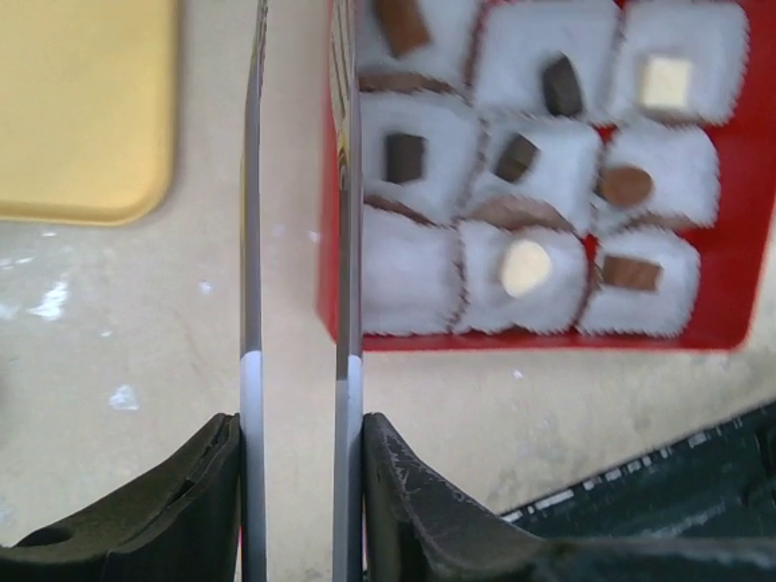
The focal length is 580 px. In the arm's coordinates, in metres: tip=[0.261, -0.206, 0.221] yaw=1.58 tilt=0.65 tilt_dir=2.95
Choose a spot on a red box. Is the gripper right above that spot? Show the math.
Red box: at (749, 140)
Going straight down, the gripper lands at: (267, 303)
Gap right in the picture ~ 0.278 m
Gap up in the picture ~ 0.097 m
Picture right, in the arm's axes = (cos(yaw), sin(yaw)) = (cos(1.58), sin(1.58)) = (-0.009, 1.000)
Picture up, in the arm's axes = (-sin(yaw), cos(yaw)) = (-1.000, -0.009)
Move = gap right * picture right + gap up * picture up = 0.278 * (-0.009, 1.000) + 0.097 * (-1.000, -0.009) = (-0.100, 0.277) m
Goal = tip + move = (0.261, -0.206) + (-0.100, 0.277) = (0.161, 0.071) m
Length of the move = sqrt((-0.100)**2 + 0.277**2) = 0.294 m
Lined up (within 0.02 m)? 0.294 >= 0.02, so no
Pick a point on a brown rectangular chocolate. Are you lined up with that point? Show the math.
Brown rectangular chocolate: at (631, 274)
Going straight down, the gripper lands at: (267, 303)
Gap right in the picture ~ 0.229 m
Gap up in the picture ~ 0.017 m
Picture right, in the arm's axes = (cos(yaw), sin(yaw)) = (cos(1.58), sin(1.58)) = (-0.009, 1.000)
Picture up, in the arm's axes = (-sin(yaw), cos(yaw)) = (-1.000, -0.009)
Move = gap right * picture right + gap up * picture up = 0.229 * (-0.009, 1.000) + 0.017 * (-1.000, -0.009) = (-0.019, 0.229) m
Goal = tip + move = (0.261, -0.206) + (-0.019, 0.229) = (0.242, 0.023) m
Length of the move = sqrt((-0.019)**2 + 0.229**2) = 0.230 m
Lined up (within 0.02 m)? 0.230 >= 0.02, so no
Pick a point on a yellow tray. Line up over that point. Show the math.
Yellow tray: at (27, 83)
Going straight down, the gripper lands at: (267, 303)
Gap right in the picture ~ -0.124 m
Gap up in the picture ~ 0.120 m
Picture right, in the arm's axes = (cos(yaw), sin(yaw)) = (cos(1.58), sin(1.58)) = (-0.009, 1.000)
Picture up, in the arm's axes = (-sin(yaw), cos(yaw)) = (-1.000, -0.009)
Move = gap right * picture right + gap up * picture up = -0.124 * (-0.009, 1.000) + 0.120 * (-1.000, -0.009) = (-0.119, -0.125) m
Goal = tip + move = (0.261, -0.206) + (-0.119, -0.125) = (0.142, -0.331) m
Length of the move = sqrt((-0.119)**2 + (-0.125)**2) = 0.173 m
Lined up before moving (within 0.02 m)? 0.173 >= 0.02, so no
